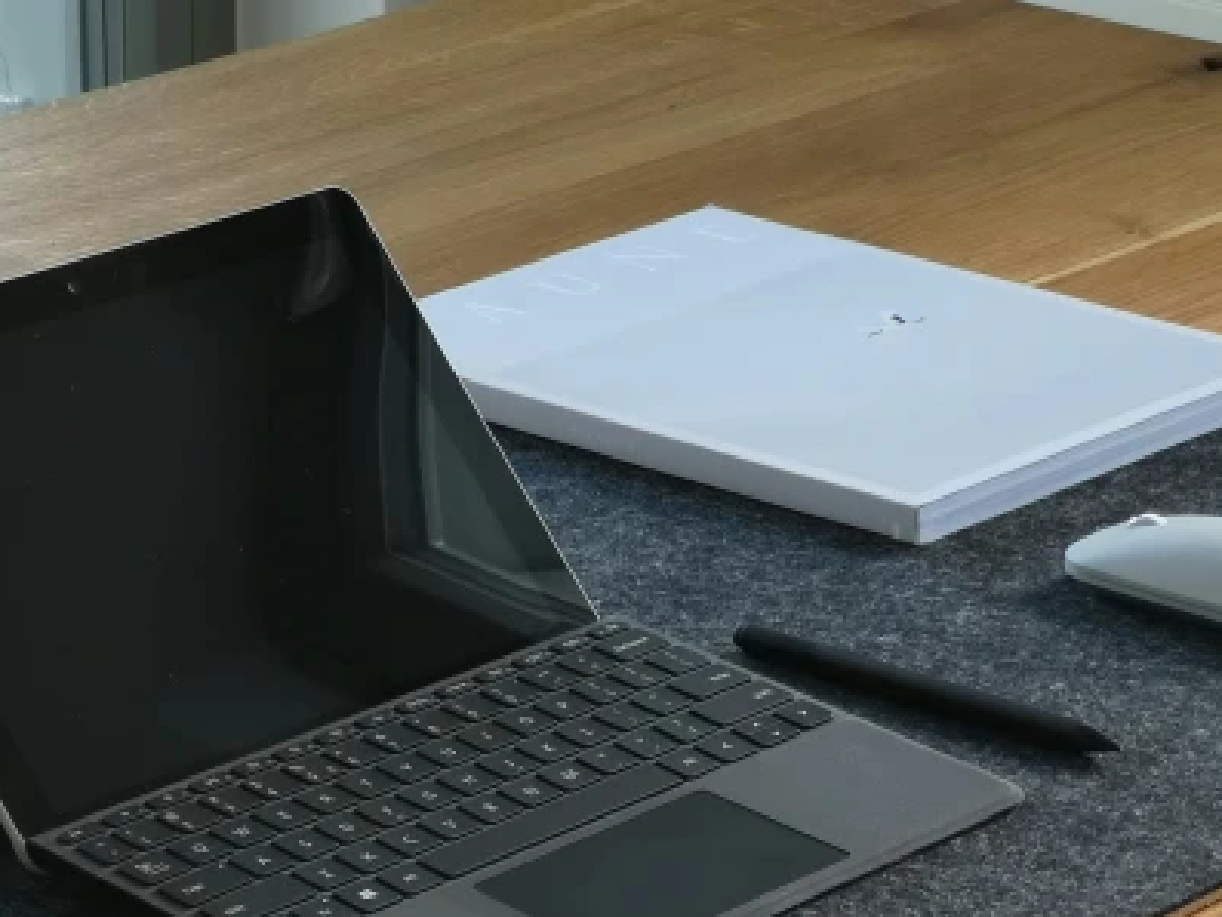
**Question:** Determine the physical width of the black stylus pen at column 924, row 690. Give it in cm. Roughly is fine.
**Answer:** About 1 centimeter.

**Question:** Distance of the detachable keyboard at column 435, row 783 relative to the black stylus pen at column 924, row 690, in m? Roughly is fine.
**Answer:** About 0.17 meters.

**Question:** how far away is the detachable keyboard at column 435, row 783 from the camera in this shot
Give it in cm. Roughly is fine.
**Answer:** About 154 centimeters.

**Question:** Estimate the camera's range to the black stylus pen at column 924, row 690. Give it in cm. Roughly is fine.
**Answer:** About 160 centimeters.

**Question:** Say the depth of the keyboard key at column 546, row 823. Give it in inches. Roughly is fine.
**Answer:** About 60 inches.

